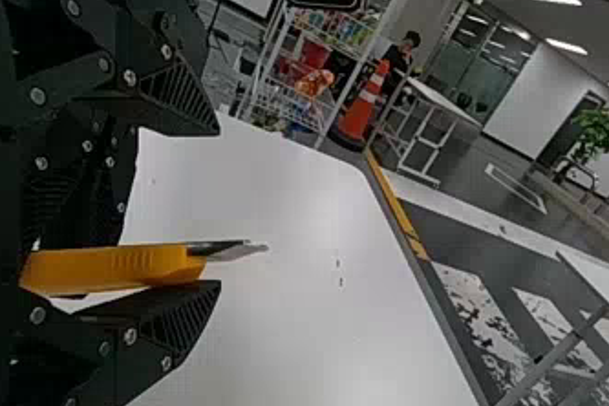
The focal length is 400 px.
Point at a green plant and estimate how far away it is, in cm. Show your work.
Position in the image: (600, 141)
Opposite edges: (583, 111), (600, 154)
Size in pixels = sqrt((600 - 583)^2 + (154 - 111)^2) = 46 px
Actual size ≈ 71.1 cm
Distance = focal length * actual size / size in pixels = 400 * 71.1 / 46 = 618.3 cm
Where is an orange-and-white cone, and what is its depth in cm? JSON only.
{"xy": [346, 136], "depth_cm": 346.7}
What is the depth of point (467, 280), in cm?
246.5
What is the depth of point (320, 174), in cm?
76.5
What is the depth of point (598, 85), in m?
5.819
